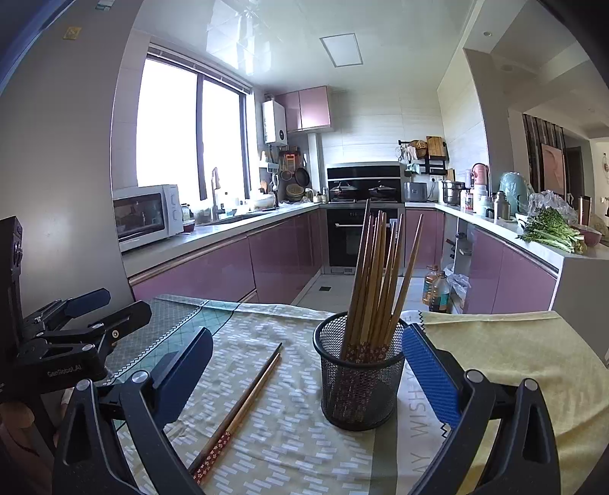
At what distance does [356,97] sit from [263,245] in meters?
2.354

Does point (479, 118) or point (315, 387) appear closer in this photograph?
point (315, 387)

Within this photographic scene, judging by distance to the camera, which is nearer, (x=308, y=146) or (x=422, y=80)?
(x=422, y=80)

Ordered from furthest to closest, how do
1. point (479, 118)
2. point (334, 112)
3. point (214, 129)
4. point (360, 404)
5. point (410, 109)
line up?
point (334, 112)
point (410, 109)
point (214, 129)
point (479, 118)
point (360, 404)

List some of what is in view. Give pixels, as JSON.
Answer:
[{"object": "mesh cup", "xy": [359, 384]}]

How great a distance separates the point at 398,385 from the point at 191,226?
1221 millimetres

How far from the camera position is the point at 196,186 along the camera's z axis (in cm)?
164.6

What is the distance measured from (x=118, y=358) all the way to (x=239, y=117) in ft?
8.398

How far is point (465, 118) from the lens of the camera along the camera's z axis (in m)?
1.423

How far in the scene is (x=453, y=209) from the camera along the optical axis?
142.3 cm

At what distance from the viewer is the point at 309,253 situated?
2.196 m

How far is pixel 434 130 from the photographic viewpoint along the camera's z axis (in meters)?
2.170

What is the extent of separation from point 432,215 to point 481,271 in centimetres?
120.1

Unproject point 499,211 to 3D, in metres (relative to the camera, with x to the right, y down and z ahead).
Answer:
(1.068, -0.288, 0.933)

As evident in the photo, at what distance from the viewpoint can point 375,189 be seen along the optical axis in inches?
88.53

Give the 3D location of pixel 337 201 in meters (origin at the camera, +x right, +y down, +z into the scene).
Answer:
(0.343, -0.681, 2.488)

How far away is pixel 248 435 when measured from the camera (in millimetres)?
183

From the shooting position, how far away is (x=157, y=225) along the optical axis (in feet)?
2.776
